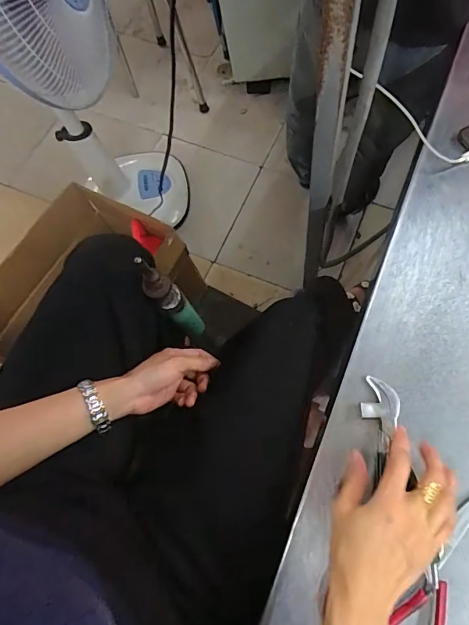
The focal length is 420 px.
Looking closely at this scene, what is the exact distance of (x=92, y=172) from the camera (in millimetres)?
1485

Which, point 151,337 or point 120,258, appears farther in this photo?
point 151,337

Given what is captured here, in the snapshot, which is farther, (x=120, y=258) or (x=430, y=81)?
(x=430, y=81)

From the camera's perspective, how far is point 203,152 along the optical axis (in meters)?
1.550

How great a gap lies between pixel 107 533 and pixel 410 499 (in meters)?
0.299

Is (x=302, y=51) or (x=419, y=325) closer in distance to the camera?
(x=419, y=325)

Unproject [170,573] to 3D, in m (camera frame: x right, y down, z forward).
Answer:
(-0.057, 0.249, 0.437)

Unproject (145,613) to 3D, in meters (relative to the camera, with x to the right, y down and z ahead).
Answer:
(-0.074, 0.266, 0.411)

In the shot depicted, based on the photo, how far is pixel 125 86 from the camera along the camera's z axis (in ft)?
5.347

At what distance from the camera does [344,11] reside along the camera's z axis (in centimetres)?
34.7

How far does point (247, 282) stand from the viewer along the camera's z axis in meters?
1.357

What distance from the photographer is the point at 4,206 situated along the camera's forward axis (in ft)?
5.233

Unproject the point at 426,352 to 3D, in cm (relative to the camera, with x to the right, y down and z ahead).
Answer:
(22.6, 4.6, 46.5)

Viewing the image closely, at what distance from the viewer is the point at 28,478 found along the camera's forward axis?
47.5cm

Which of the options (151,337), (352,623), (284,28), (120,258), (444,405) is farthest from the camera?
(284,28)

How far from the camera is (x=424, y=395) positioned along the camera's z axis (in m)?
0.452

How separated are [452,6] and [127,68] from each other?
1.367 m

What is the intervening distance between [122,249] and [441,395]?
0.445 m

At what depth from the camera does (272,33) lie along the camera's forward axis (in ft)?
4.509

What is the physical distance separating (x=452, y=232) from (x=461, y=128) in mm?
161

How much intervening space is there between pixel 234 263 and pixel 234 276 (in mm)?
54

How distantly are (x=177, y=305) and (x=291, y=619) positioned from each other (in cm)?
39.8

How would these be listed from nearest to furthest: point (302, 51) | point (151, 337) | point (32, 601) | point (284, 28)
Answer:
1. point (32, 601)
2. point (151, 337)
3. point (302, 51)
4. point (284, 28)
